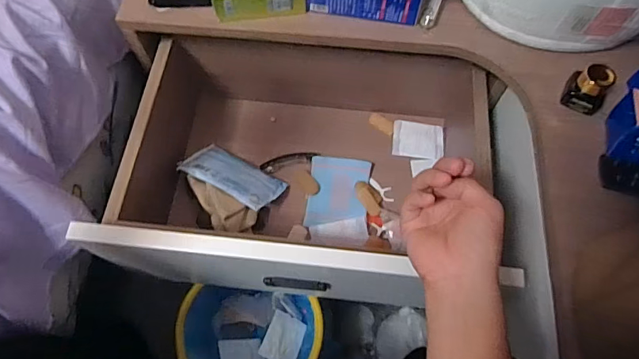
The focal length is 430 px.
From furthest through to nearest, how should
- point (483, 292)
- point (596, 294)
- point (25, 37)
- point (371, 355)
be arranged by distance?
1. point (371, 355)
2. point (25, 37)
3. point (596, 294)
4. point (483, 292)

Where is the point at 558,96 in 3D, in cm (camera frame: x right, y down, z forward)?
(26.7, -9.3, 48.0)

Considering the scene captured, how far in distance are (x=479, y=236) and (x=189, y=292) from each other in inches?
18.81

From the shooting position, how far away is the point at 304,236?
62.1 cm

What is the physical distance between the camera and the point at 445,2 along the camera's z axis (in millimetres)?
534

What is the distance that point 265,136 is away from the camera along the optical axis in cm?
69.5

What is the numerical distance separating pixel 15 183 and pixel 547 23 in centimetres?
58.1

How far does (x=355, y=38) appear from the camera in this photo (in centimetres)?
55.2

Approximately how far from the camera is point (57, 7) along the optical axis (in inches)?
19.02

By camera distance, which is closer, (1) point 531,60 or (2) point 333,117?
(1) point 531,60

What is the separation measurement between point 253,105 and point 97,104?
0.251 meters

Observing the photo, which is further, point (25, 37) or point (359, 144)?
point (359, 144)

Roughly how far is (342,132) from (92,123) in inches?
14.36

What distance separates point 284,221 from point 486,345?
371 millimetres

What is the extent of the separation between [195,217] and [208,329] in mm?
176

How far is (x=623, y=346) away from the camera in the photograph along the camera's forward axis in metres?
0.336

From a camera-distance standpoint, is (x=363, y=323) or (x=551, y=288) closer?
(x=551, y=288)

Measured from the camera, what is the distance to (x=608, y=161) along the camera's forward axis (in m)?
0.441

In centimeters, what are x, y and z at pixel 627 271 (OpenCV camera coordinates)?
(24.4, 7.3, 34.0)

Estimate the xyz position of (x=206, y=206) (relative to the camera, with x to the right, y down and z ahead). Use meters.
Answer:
(-0.159, 0.038, 0.604)

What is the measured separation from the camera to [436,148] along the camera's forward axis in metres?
0.688

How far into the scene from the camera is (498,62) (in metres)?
0.510

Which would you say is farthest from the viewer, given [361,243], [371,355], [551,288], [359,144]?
[371,355]
